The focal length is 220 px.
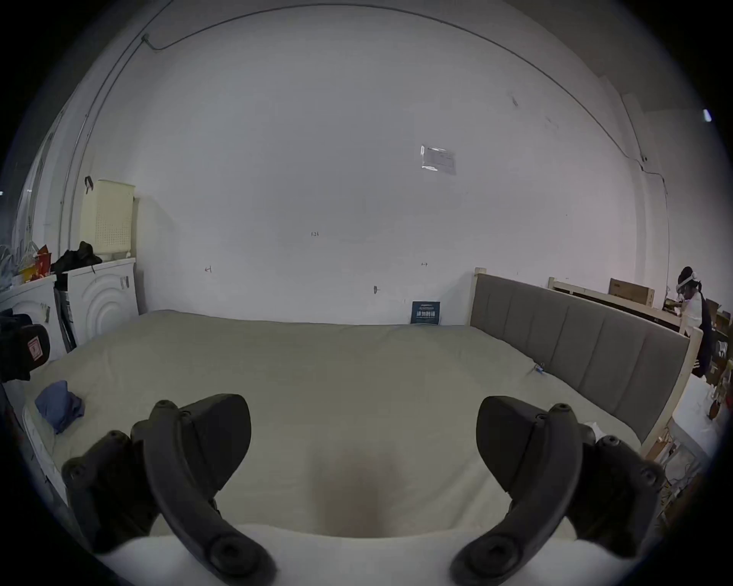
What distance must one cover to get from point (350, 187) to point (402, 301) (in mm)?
686

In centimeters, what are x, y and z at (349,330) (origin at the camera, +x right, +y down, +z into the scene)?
(-8.3, 17.8, 104.2)

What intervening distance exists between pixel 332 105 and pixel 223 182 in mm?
759

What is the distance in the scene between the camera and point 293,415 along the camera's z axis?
44.7 centimetres

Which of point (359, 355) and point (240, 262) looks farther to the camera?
point (240, 262)

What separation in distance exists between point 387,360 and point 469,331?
1.770 ft

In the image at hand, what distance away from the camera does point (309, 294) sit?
112.8cm

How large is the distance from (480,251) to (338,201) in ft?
2.94

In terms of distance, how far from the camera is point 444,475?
0.965 ft

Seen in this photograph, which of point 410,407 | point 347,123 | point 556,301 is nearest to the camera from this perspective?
point 410,407

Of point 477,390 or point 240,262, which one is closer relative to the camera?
point 477,390

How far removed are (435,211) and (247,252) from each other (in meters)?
1.06

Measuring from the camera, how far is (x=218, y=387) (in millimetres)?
481

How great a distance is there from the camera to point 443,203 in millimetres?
1124

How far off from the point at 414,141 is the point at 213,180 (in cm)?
117.9

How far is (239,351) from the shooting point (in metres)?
0.71

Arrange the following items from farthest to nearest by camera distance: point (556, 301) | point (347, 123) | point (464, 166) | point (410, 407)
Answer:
point (464, 166) → point (347, 123) → point (556, 301) → point (410, 407)

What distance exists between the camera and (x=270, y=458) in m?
0.31

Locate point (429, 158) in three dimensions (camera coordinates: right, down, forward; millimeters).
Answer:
(361, -777, 1059)

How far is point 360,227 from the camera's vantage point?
3.598 feet

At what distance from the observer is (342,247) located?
3.625ft

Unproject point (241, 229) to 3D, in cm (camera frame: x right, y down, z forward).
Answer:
(-67.7, -34.4, 101.3)

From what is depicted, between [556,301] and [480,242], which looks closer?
[556,301]
